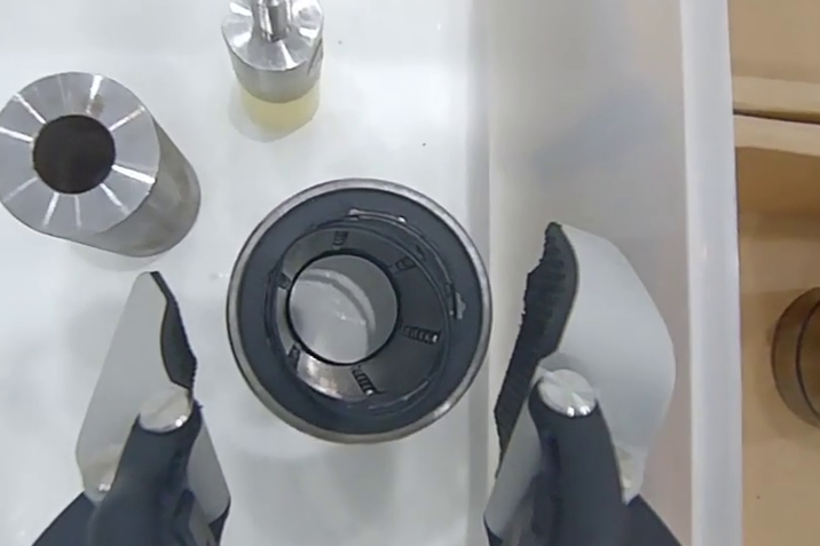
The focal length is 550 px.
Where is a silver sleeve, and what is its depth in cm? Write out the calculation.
Location: (91, 167)
Endpoints: (74, 241), (118, 82)
Size in the image = sqrt((118 - 74)^2 + (241 - 82)^2) = 165 px
Actual size: about 3.7 cm
Depth = focal length * actual size / size in the image = 550 * 3.7 / 165 = 12.3 cm
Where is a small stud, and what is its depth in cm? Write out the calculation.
Location: (270, 39)
Endpoints: (222, 34), (321, 38)
Size in the image = sqrt((321 - 222)^2 + (38 - 34)^2) = 99 px
Actual size: about 2.4 cm
Depth = focal length * actual size / size in the image = 550 * 2.4 / 99 = 13.3 cm
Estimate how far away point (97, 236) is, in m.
0.125
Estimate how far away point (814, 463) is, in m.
0.191
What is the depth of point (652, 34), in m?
0.098
